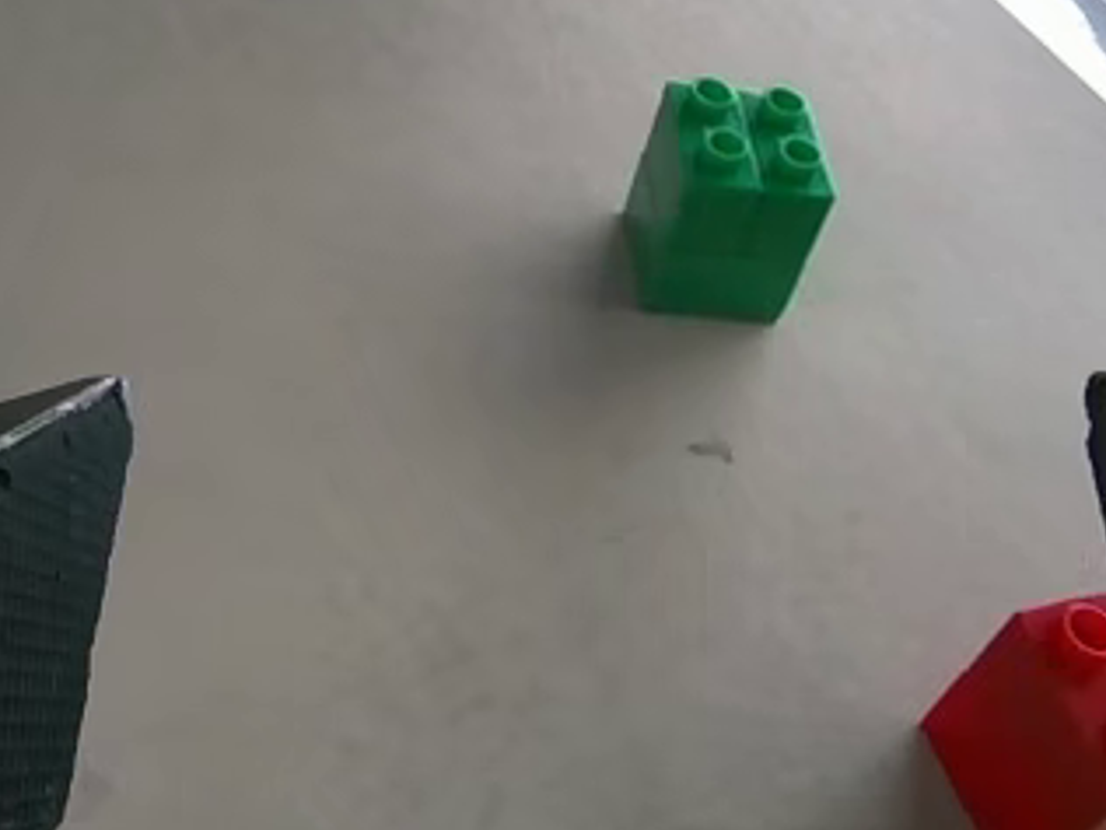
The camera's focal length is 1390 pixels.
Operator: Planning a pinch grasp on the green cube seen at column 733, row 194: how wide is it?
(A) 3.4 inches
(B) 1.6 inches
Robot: B
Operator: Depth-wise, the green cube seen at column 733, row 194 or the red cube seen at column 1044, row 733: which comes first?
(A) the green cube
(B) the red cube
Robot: B
